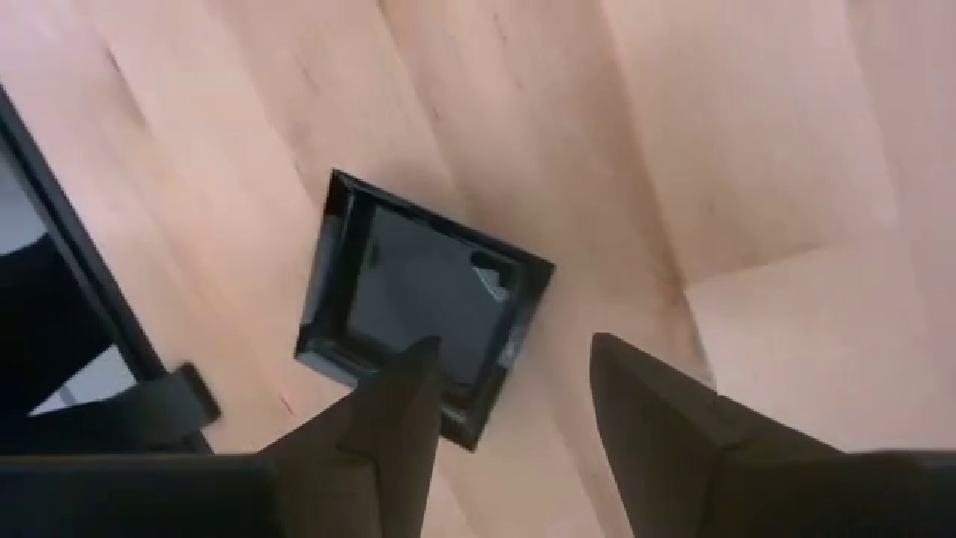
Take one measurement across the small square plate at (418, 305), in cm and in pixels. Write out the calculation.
Physical span ≈ 6.3 cm
Edges: (313, 271), (515, 358)
Span in pixels = √((515 − 313)² + (358 − 271)²) = 220 px
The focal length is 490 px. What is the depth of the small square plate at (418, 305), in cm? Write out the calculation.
Distance from the camera = focal length × physical span ÷ span in pixels = 490 × 6.3 ÷ 220 = 14.0 cm
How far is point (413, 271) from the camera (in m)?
0.143
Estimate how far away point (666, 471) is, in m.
0.073
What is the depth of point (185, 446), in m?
0.199
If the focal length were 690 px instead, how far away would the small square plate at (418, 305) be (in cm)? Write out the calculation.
Distance from the camera = focal length × physical span ÷ span in pixels = 690 × 6.3 ÷ 220 = 19.8 cm
